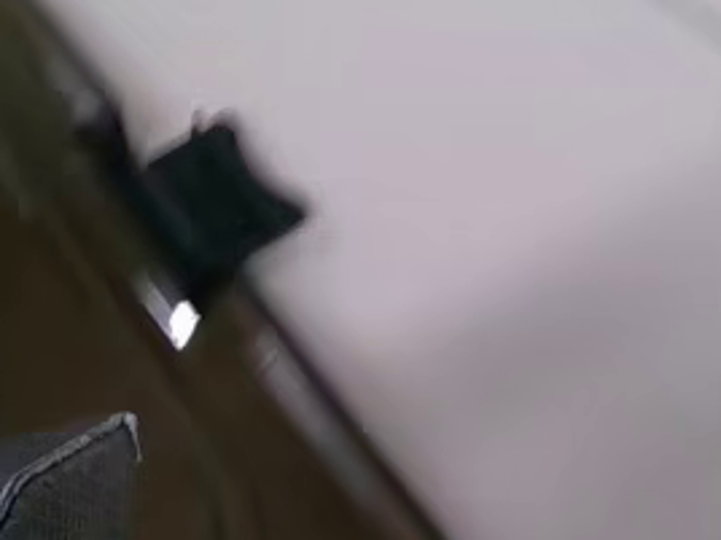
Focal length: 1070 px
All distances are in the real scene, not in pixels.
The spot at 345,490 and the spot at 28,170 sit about 105 millimetres from each other.
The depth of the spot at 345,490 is 171 millimetres.
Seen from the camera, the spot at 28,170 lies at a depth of 228 millimetres.
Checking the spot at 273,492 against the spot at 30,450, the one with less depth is the spot at 30,450.
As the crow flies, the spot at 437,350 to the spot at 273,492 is 42 millimetres.
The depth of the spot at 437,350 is 193 millimetres.
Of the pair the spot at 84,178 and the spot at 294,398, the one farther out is the spot at 84,178.
